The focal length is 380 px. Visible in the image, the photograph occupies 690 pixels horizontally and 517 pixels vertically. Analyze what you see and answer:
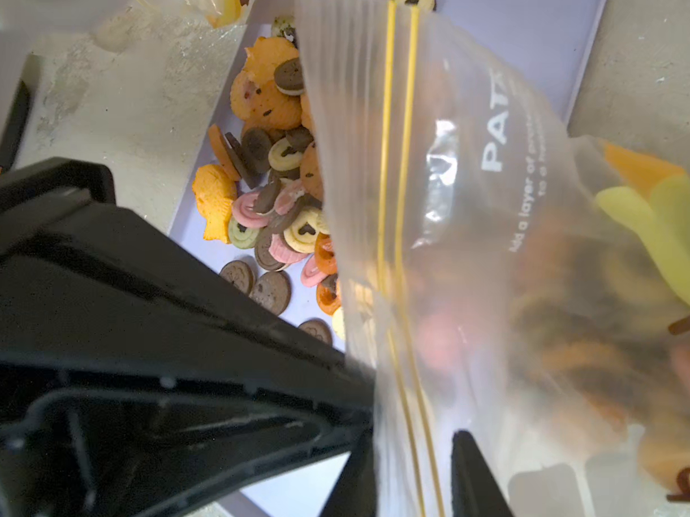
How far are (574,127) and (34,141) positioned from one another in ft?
1.87

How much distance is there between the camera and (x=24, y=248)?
0.09m

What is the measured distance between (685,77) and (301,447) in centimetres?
24.2

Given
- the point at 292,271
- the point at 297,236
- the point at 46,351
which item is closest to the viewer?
the point at 46,351

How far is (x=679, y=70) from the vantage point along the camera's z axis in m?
0.17

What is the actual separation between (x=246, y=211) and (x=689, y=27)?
0.29m

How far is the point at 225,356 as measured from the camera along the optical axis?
0.279 ft

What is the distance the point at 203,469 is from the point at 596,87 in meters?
0.24

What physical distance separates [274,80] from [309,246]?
4.35 inches

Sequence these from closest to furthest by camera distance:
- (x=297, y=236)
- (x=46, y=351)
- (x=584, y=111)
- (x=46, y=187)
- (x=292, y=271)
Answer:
(x=46, y=351) → (x=46, y=187) → (x=584, y=111) → (x=297, y=236) → (x=292, y=271)

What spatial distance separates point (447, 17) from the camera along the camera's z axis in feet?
0.80

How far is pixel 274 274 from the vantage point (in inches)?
11.13

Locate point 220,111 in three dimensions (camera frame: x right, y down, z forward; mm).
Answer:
(-104, -120, 349)

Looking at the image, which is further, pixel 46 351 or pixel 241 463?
pixel 241 463

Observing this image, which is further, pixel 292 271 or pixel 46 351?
pixel 292 271

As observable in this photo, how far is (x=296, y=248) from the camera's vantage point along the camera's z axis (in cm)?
26.1

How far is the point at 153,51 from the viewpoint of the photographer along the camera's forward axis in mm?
414

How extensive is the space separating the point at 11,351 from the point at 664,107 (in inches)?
10.22

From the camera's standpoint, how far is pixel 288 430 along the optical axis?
102 mm

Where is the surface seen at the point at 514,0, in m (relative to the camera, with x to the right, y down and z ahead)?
(0.108, -0.154, 0.220)

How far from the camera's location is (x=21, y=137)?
516 mm

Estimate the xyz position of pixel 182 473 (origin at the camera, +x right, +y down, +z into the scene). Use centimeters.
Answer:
(-3.7, 4.7, 10.2)

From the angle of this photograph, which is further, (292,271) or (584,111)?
(292,271)
